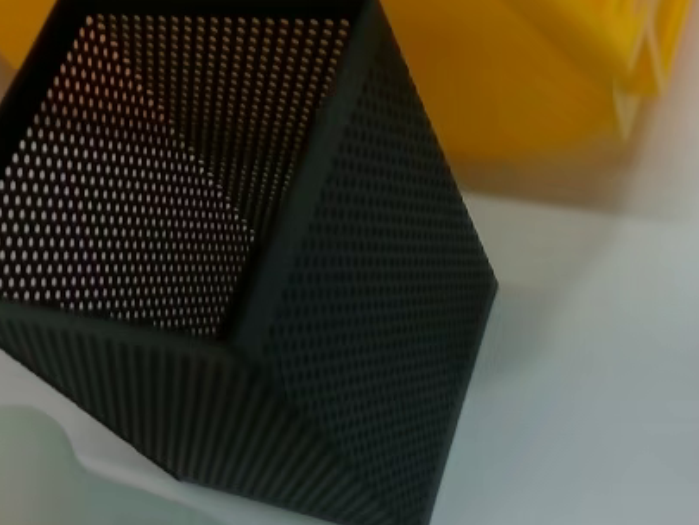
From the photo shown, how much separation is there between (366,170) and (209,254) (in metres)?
0.09

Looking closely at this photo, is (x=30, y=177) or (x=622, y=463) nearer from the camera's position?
(x=30, y=177)

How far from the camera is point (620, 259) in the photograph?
0.27m

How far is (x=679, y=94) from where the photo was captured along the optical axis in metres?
0.29

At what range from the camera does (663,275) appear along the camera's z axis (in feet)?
0.86

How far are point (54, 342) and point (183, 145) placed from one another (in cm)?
8.0

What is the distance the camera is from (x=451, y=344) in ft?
0.81

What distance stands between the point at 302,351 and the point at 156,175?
0.09m

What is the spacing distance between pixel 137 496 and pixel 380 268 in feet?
0.23

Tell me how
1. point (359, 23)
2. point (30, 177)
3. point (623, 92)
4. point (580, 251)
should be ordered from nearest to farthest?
1. point (359, 23)
2. point (30, 177)
3. point (623, 92)
4. point (580, 251)

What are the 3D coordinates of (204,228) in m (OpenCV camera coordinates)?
(-0.037, -0.009, 0.268)

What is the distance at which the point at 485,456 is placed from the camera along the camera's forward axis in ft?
0.82

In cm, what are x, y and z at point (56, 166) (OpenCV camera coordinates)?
(-6.1, -2.0, 21.7)

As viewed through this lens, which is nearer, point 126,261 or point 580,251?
point 126,261

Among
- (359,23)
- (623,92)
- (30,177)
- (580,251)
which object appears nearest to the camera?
(359,23)

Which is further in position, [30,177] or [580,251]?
[580,251]

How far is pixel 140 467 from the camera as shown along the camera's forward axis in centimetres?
28.1

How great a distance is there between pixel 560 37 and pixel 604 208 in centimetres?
7.0

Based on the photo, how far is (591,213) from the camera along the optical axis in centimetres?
27.6

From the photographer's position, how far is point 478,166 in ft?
0.97

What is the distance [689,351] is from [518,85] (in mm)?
72

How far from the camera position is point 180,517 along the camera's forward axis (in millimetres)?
211

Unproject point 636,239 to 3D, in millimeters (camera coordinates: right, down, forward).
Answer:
(71, -6, 268)
